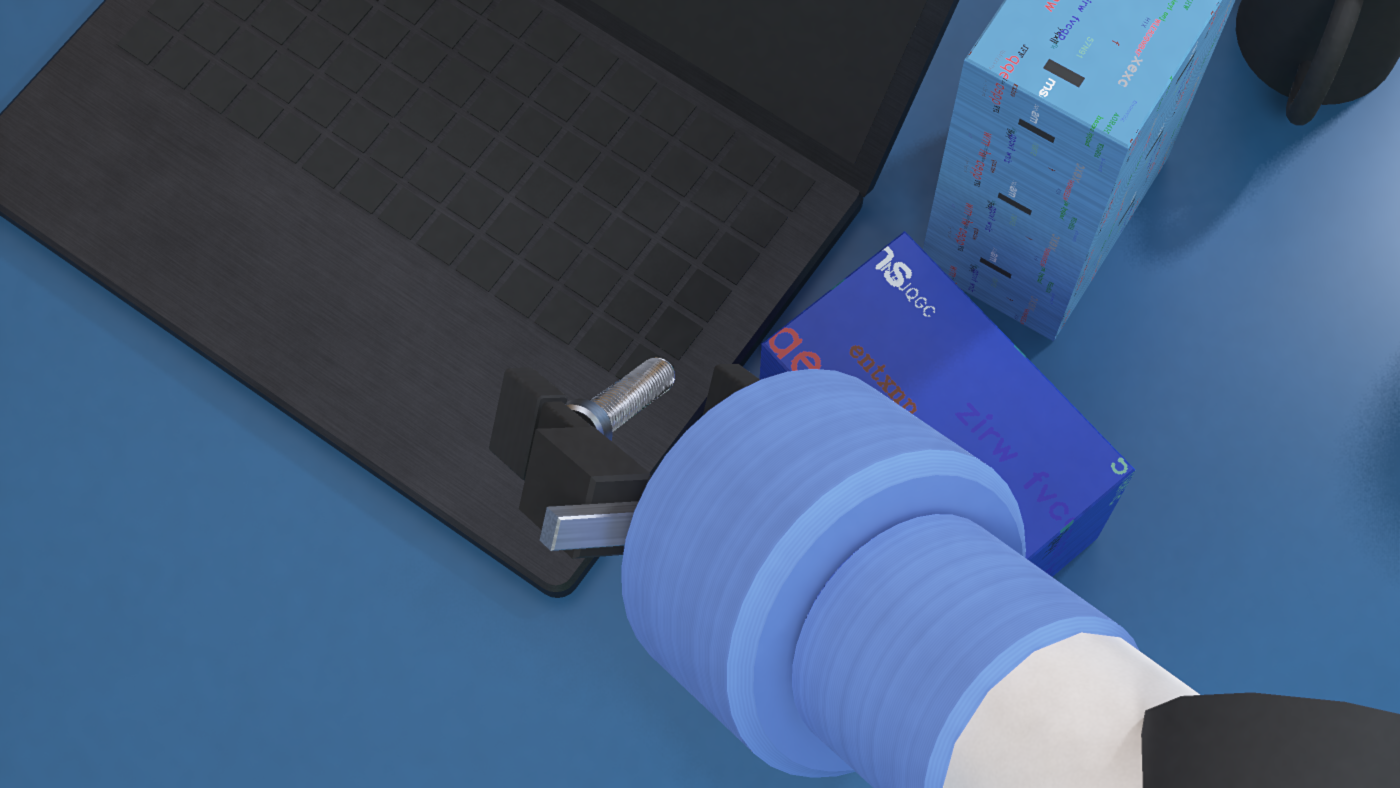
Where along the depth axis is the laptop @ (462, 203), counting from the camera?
0.862 m.
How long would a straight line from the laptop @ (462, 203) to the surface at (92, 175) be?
0.146 m.
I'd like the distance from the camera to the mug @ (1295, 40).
0.858 m.
